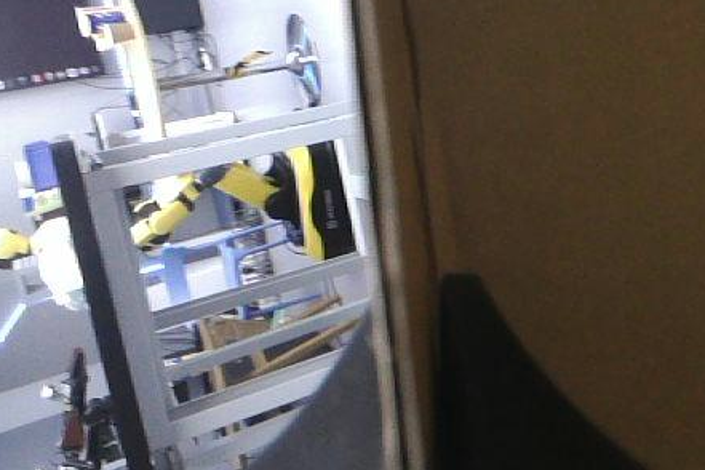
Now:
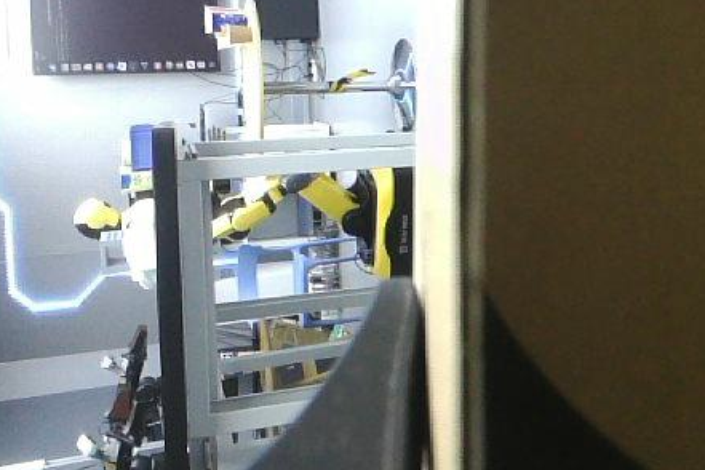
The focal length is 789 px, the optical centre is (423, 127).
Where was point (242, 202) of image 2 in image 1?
[156, 205]
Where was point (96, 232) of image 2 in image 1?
[7, 262]
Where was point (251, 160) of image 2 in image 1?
[159, 161]
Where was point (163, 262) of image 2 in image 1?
[89, 280]
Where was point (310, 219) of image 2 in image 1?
[231, 211]
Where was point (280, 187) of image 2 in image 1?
[195, 184]
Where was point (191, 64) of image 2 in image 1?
[72, 72]
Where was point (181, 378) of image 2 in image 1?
[131, 392]
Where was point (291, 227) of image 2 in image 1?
[213, 222]
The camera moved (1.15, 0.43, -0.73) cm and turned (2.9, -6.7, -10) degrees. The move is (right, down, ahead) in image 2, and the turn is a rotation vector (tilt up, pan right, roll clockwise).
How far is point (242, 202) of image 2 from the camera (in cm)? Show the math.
Match in image 1: (156, 205)
Lens distortion: small
With the camera's turn undone = (156, 205) rotated by (-2.9, 6.7, 10) degrees = (241, 204)
Parallax in y = 204 − 202 = 2 px, too small to triangulate
Estimated depth ≈ 356.0 cm
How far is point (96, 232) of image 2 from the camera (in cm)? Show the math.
Match in image 1: (7, 262)
Lens distortion: small
With the camera's turn undone = (7, 262) rotated by (-2.9, 6.7, 10) degrees = (96, 232)
Parallax in x = 96 − 96 = 0 px, too small to triangulate
Estimated depth ≈ 328.8 cm
